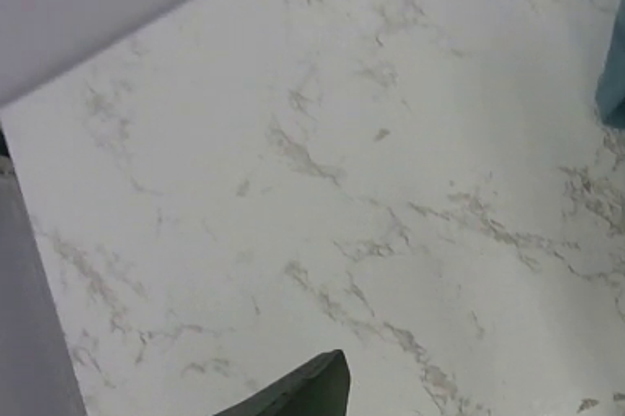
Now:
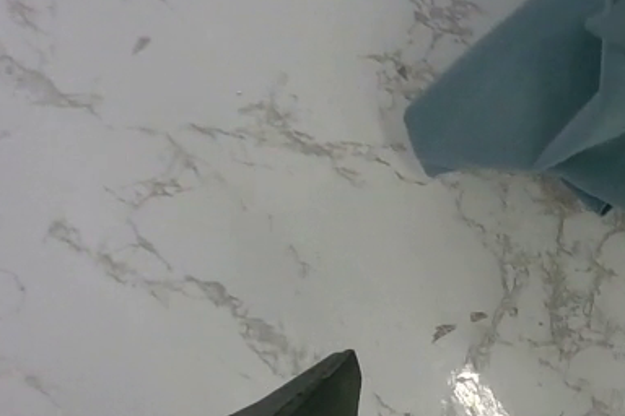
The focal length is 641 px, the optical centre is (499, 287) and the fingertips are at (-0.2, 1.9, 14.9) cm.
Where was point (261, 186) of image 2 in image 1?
[456, 260]
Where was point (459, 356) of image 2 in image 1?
out of view
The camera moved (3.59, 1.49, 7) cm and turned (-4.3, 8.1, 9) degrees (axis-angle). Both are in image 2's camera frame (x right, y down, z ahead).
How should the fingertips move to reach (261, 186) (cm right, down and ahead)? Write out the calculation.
Match in image 1: (456, 260)
Lens distortion: small
Without the rotation = (456, 260) rotated by (4.3, -8.1, -9) degrees = (356, 225)
Parallax in x = 356 - 261 = 95 px
Pixels from centre = 356 - 499 = -143 px
Depth = (focal length * move right - pixels from centre * move ahead) / parallax = (641 * 3.59 - (-143) * 7) / 95 = (2301.19 - (-1001)) / 95 = 3302.19 / 95 = 34.8 cm
Right of the camera = (x - centre x) * depth / focal length = (261 - 499) * 34.8 / 641 = -12.9 cm
Down from the camera = (y - centre y) * depth / focal length = (186 - 287) * 34.8 / 641 = -5.5 cm
From the fingertips = (right, down, depth) - fingertips = (-12.9, -5.5, 34.8) - (-0.2, 1.9, 14.9) = (-12.7, -7.4, 19.9) cm
Between the fingers? no
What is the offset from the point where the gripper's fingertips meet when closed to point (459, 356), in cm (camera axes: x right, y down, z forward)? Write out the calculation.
Match in image 1: out of view, so can't triangulate
Depth by eye ~ 33.5 cm
Right of the camera = (x - centre x) * depth / focal length = (459 - 499) * 33.5 / 641 = -2.1 cm
Down from the camera = (y - centre y) * depth / focal length = (356 - 287) * 33.5 / 641 = 3.6 cm
From the fingertips = (right, down, depth) - fingertips = (-2.1, 3.6, 33.5) - (-0.2, 1.9, 14.9) = (-1.9, 1.7, 18.6) cm
Between the fingers? no
